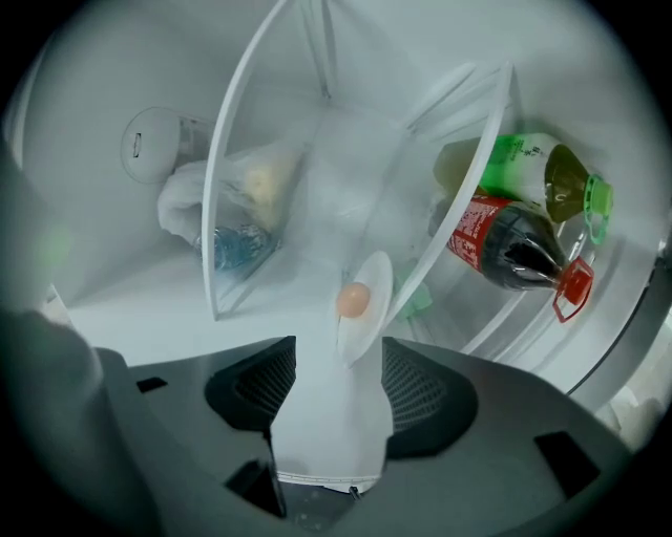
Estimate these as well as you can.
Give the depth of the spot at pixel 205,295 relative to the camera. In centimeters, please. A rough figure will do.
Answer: I'd say 21cm.
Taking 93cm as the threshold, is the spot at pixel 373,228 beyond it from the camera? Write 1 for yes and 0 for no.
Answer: 0
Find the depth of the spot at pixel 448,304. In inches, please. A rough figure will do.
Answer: 16in from the camera.
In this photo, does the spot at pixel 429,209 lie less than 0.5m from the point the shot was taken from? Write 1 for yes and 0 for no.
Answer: 1
